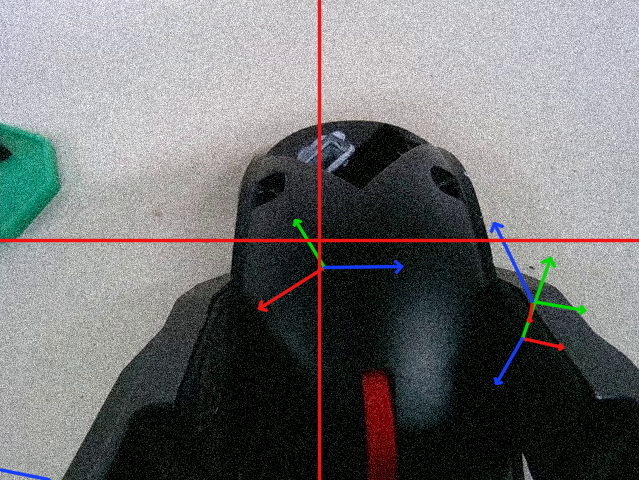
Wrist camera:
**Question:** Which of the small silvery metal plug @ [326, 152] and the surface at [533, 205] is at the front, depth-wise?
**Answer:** small silvery metal plug @ [326, 152]

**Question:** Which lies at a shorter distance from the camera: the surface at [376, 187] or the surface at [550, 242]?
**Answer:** surface at [376, 187]

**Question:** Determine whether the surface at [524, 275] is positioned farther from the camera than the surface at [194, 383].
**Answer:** yes

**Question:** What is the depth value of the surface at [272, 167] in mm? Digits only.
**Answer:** 97

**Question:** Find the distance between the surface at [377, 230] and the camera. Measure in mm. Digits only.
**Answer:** 82

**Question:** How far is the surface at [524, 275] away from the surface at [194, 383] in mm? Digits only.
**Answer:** 71

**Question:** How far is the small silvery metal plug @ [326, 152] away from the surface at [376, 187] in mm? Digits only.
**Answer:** 20

